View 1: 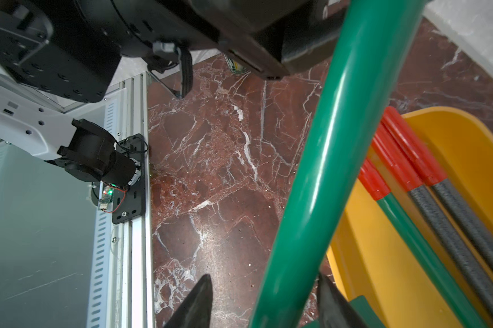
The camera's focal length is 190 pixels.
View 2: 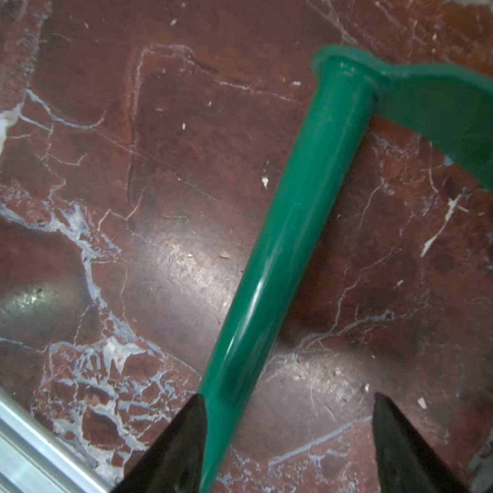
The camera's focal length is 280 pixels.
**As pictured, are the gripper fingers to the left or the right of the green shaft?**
left

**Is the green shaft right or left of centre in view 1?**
right

